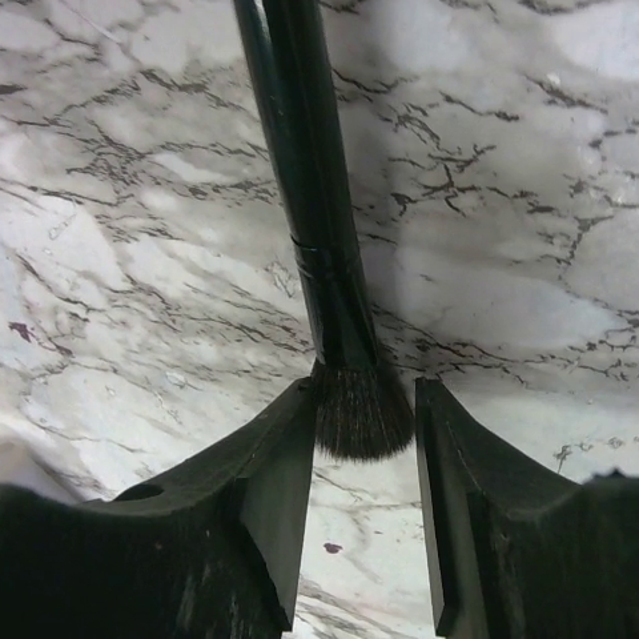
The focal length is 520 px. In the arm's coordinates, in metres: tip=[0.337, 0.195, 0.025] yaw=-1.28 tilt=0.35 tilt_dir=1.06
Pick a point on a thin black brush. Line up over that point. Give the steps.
Thin black brush: pixel (365, 422)
Where the gripper would land: (373, 380)
Gap right in the picture ≈ -0.004 m
Gap up in the picture ≈ -0.019 m
Picture right, in the arm's axes = (cos(yaw), sin(yaw)) = (cos(-1.28), sin(-1.28)) = (0.287, -0.958)
Picture up, in the arm's axes = (-sin(yaw), cos(yaw)) = (0.958, 0.287)
Move = gap right × picture right + gap up × picture up = -0.004 × (0.287, -0.958) + (-0.019) × (0.958, 0.287) = (-0.019, -0.002) m
Target = tip + move = (0.337, 0.195) + (-0.019, -0.002) = (0.318, 0.193) m
Length of the move = √((-0.019)² + (-0.002)²) = 0.019 m
Lined up already (within 0.02 m)? 0.019 < 0.02, so yes
